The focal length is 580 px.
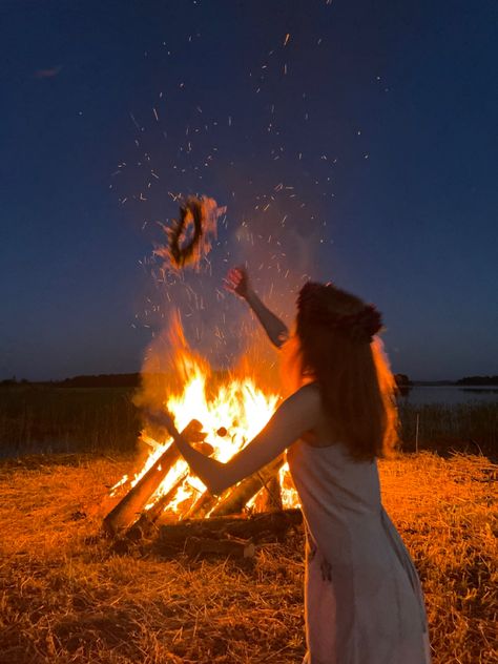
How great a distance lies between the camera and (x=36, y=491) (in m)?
7.95

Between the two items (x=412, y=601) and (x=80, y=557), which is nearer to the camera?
(x=412, y=601)

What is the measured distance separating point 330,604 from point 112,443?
12084 mm

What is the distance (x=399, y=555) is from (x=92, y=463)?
28.3 feet

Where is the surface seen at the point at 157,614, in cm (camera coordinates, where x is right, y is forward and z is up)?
(-62, 394, -191)

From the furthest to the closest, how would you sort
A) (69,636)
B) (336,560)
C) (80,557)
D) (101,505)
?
1. (101,505)
2. (80,557)
3. (69,636)
4. (336,560)

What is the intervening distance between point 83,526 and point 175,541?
1379mm

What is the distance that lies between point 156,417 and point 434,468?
819 cm

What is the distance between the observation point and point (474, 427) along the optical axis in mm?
16750

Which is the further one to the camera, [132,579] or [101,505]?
[101,505]

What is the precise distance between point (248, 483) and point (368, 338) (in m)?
4.17

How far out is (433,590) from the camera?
4.22 meters

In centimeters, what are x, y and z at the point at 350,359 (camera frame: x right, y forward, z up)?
(34, 196, -9)

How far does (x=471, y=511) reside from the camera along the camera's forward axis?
6.52m

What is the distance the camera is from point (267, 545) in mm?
5164

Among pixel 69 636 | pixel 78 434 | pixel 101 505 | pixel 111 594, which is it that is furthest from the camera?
pixel 78 434

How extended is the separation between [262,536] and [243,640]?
5.56 feet

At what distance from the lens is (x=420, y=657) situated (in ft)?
6.45

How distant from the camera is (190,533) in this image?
5203 millimetres

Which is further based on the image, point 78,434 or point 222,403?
point 78,434

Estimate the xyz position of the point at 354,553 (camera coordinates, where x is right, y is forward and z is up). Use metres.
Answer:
(0.35, 1.91, -0.73)

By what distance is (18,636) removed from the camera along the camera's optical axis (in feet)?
11.8

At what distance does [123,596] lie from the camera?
4.22 meters
